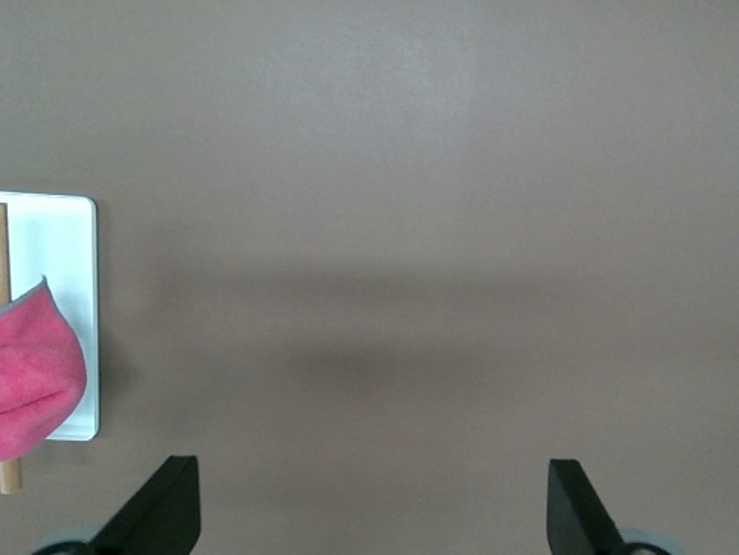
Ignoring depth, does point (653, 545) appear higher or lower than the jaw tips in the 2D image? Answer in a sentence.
In the 2D image, point (653, 545) appears lower than the jaw tips.
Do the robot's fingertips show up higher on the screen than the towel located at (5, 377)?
No.
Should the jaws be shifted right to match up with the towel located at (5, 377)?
no
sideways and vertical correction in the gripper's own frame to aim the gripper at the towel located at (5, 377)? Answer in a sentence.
To line the gripper up with the towel located at (5, 377) in its own frame, it should move 29.9 centimetres to the left and 6.1 centimetres down.
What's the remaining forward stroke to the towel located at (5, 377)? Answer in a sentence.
The axial distance from the jaws to the towel located at (5, 377) is 27.2 centimetres.
